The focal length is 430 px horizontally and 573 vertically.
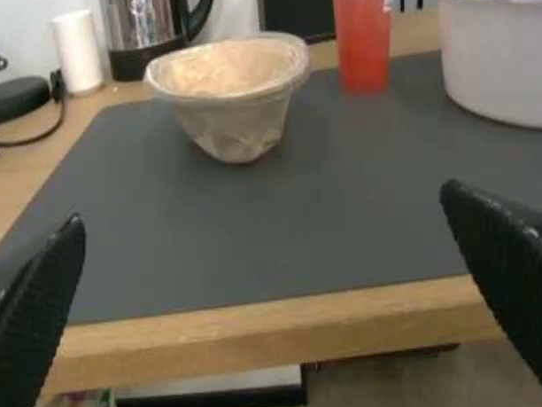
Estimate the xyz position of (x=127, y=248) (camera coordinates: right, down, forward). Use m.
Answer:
(-0.111, 0.026, 0.328)

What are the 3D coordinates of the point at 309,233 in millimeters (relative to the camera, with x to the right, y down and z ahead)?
(27, 16, 320)

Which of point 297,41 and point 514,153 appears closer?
point 514,153

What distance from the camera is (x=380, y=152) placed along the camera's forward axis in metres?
0.402

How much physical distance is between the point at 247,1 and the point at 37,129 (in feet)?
1.507

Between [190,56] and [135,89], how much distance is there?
0.234 meters

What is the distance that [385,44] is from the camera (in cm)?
50.7

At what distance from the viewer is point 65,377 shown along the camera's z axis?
25.7 cm

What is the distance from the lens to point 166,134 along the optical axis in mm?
492

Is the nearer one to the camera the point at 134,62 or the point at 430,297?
the point at 430,297

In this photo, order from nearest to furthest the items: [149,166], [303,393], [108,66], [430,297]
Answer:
[430,297] < [149,166] < [108,66] < [303,393]

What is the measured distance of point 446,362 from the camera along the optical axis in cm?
129.5

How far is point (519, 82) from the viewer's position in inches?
15.26

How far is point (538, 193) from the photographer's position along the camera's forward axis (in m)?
0.329

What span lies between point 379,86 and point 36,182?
1.301 ft

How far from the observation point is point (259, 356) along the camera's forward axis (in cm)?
26.0

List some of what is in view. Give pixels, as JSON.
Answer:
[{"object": "tan paper-like bowl", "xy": [230, 89]}]

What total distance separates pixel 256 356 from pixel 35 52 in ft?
2.765
